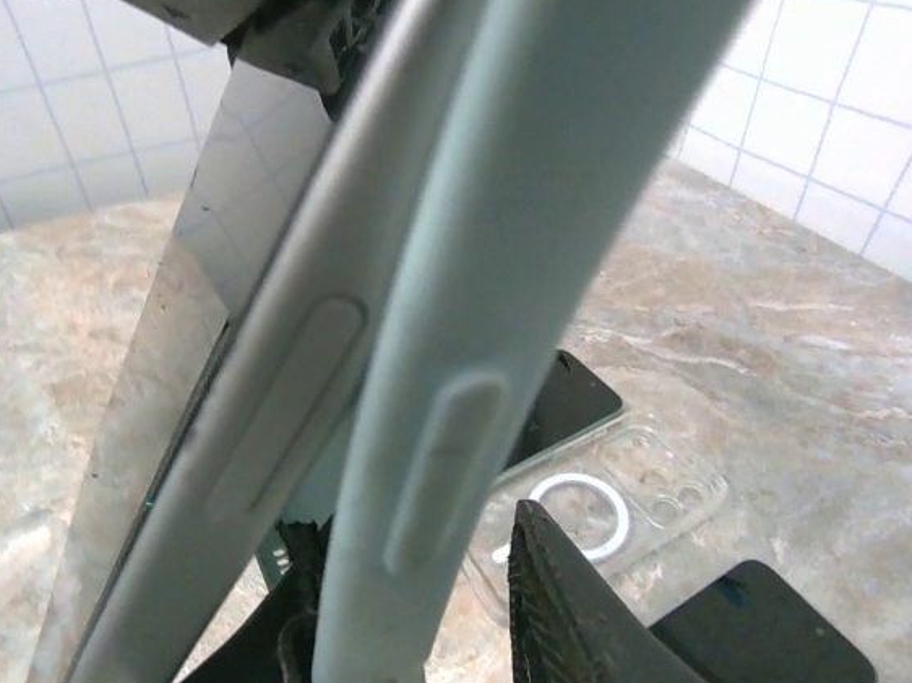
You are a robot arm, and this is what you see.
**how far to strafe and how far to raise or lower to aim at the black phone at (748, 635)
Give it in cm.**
Shift it 14.6 cm right and 19.2 cm down.

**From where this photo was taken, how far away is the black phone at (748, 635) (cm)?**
It's 29.1 cm away.

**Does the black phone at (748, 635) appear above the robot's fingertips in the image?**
No.

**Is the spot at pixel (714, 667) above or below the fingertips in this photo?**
In the photo, the spot at pixel (714, 667) is below the fingertips.

